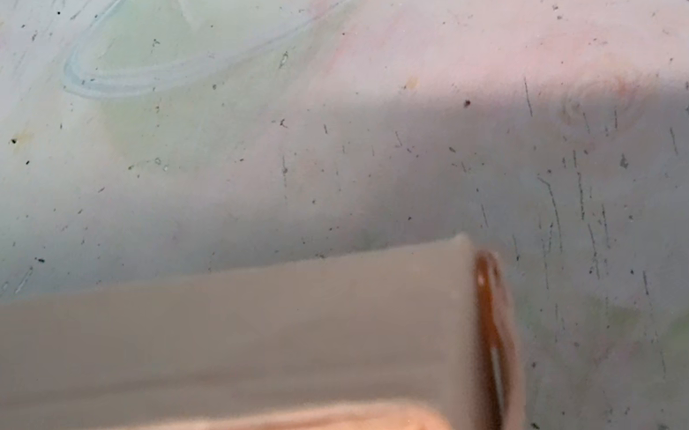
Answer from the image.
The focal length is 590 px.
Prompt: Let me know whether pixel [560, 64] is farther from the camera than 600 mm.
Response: No.

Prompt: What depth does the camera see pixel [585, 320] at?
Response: Relative to the camera, pixel [585, 320] sits at a depth of 188 mm.

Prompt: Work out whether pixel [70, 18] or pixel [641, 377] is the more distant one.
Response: Of pixel [70, 18] and pixel [641, 377], the one farther from the camera is pixel [70, 18].

